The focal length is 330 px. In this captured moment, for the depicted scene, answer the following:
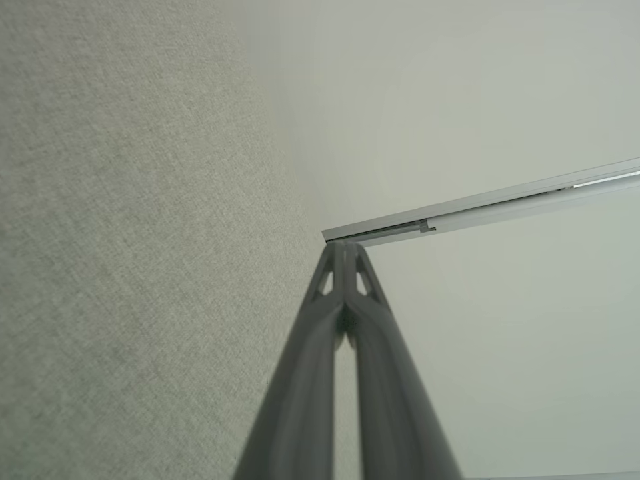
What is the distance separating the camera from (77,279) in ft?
0.475

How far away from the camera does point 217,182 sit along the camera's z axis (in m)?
0.245

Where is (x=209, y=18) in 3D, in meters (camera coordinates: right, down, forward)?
(-0.101, -0.202, 0.297)

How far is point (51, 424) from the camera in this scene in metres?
0.127

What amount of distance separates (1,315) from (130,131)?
107 millimetres

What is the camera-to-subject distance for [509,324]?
776mm

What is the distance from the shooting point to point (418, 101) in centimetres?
58.1

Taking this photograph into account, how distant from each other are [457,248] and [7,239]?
0.732 metres

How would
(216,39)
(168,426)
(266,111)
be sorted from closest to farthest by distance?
(168,426), (216,39), (266,111)

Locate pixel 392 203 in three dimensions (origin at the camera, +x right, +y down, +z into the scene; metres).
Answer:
(0.159, -0.082, 0.701)

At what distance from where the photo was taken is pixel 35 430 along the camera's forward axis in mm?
122

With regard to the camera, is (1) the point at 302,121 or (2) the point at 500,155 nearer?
(2) the point at 500,155

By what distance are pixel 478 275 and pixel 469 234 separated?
0.374 ft

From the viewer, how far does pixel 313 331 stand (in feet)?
0.235

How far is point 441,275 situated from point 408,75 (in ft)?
1.485

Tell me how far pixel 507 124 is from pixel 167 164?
1.916ft

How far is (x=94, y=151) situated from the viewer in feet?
0.535

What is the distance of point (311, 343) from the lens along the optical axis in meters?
0.069

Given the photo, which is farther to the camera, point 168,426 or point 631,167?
point 631,167

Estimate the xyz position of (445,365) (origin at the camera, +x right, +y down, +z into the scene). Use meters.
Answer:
(0.354, 0.354, 0.899)

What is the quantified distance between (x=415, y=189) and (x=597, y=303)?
1.643ft

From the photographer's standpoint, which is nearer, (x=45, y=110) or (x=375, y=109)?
(x=45, y=110)

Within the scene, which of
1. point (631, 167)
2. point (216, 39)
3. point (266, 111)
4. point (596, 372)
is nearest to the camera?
point (216, 39)
